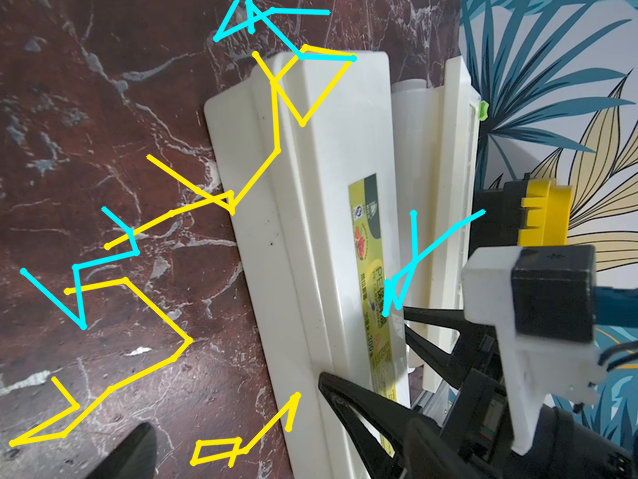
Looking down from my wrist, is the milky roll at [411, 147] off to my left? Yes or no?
No
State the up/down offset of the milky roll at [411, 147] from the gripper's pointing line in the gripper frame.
Around 0.043 meters up, I think.
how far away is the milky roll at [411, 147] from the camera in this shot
About 0.332 meters from the camera.
